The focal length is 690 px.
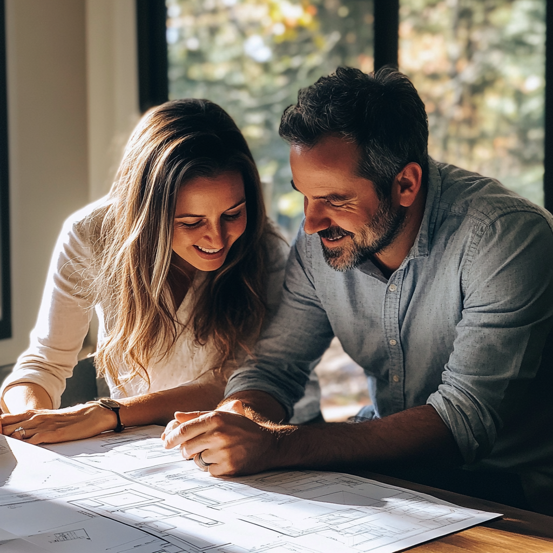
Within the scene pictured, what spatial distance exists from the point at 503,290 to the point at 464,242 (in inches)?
5.6

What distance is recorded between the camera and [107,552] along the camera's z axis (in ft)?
2.66

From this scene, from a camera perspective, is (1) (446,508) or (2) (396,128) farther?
(2) (396,128)

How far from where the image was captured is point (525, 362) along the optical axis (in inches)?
50.5

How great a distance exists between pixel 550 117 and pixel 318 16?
1.48 meters

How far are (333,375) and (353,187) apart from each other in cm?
242

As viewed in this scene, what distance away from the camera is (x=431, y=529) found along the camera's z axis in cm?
90

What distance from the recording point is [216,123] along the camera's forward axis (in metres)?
1.55

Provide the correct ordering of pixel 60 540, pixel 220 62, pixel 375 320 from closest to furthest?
pixel 60 540 < pixel 375 320 < pixel 220 62

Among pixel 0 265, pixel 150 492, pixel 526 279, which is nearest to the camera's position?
pixel 150 492

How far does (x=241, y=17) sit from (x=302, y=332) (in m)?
2.10

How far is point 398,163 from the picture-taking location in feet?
4.61

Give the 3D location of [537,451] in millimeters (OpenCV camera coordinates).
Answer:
(548, 368, 1441)

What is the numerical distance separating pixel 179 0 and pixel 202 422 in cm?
247

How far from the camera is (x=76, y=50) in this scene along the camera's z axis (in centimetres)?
276

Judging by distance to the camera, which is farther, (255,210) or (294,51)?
(294,51)

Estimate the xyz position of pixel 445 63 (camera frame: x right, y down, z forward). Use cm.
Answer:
(73, -92, 297)

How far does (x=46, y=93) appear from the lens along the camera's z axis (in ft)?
8.61

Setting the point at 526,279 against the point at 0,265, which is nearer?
the point at 526,279

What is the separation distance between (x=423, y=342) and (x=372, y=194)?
335 mm

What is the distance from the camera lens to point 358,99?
137 centimetres

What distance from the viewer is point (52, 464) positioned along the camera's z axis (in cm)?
114

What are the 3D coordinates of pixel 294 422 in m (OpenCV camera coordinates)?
(0.05, 0.41, 1.92)
